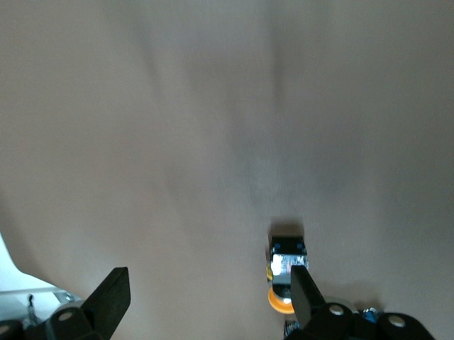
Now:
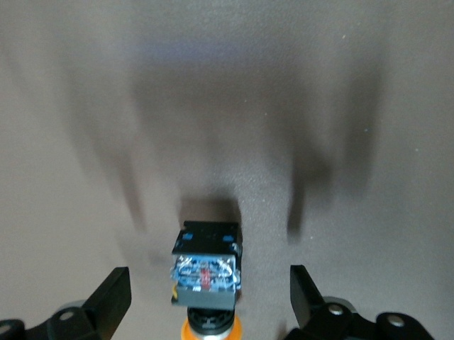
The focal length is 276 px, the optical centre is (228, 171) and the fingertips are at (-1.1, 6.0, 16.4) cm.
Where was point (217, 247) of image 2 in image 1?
[295, 251]
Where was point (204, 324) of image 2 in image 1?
[286, 291]
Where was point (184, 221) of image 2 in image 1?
[272, 235]
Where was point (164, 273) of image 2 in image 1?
[257, 260]
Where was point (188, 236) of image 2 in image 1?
[277, 245]
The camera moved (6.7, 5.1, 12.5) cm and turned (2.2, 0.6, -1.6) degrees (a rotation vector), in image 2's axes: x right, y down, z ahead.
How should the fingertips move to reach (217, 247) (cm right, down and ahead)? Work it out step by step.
In image 1: (295, 251)
Lens distortion: small
Without the rotation = (295, 251) rotated by (-2.2, -0.6, 1.6) degrees = (290, 264)
Disparity in x = 290 - 217 = 73 px
Pixels from centre = 290 - 228 = 62 px
Depth = (focal length * move right - pixels from centre * move ahead) / disparity = (276 * 6.7 - 62 * 12.5) / 73 = (1849.2 - 775) / 73 = 1074.2 / 73 = 14.7 cm
Right of the camera = (x - centre x) * depth / focal length = (217 - 228) * 14.7 / 276 = -0.6 cm
Down from the camera = (y - centre y) * depth / focal length = (247 - 171) * 14.7 / 276 = 4.0 cm
Offset = (right, down, depth) - fingertips = (-0.6, 4.0, 14.7) - (-1.1, 6.0, 16.4) = (0.5, -2.0, -1.7) cm
Between the fingers? no
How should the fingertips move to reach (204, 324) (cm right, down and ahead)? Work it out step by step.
In image 1: (286, 291)
Lens distortion: small
Without the rotation = (286, 291) rotated by (-2.2, -0.6, 1.6) degrees = (280, 305)
Disparity in x = 280 - 204 = 76 px
Pixels from centre = 280 - 228 = 52 px
Depth = (focal length * move right - pixels from centre * move ahead) / disparity = (276 * 6.7 - 52 * 12.5) / 76 = (1849.2 - 650) / 76 = 1199.2 / 76 = 15.8 cm
Right of the camera = (x - centre x) * depth / focal length = (204 - 228) * 15.8 / 276 = -1.4 cm
Down from the camera = (y - centre y) * depth / focal length = (324 - 171) * 15.8 / 276 = 8.8 cm
Offset = (right, down, depth) - fingertips = (-1.4, 8.8, 15.8) - (-1.1, 6.0, 16.4) = (-0.3, 2.8, -0.6) cm
Between the fingers? no
